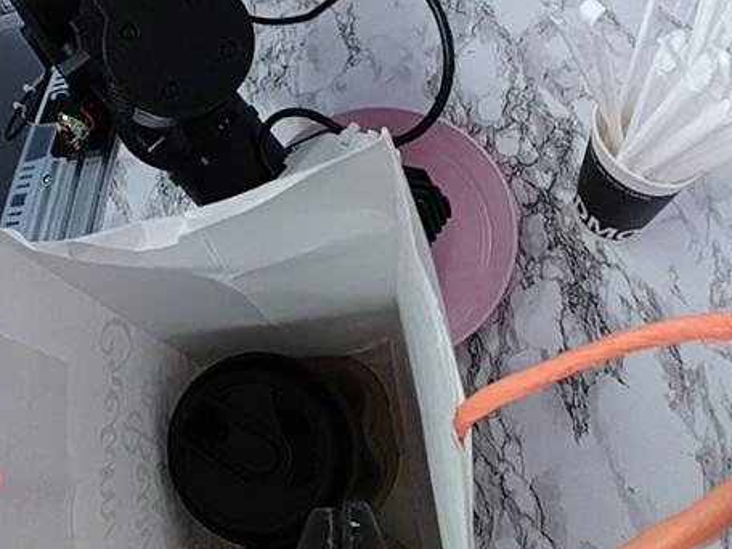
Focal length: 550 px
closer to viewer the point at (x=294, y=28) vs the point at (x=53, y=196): point at (x=53, y=196)
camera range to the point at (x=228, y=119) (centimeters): 26
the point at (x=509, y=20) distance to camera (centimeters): 54
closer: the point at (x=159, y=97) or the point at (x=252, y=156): point at (x=159, y=97)
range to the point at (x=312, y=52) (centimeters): 53
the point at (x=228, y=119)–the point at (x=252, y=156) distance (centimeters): 2
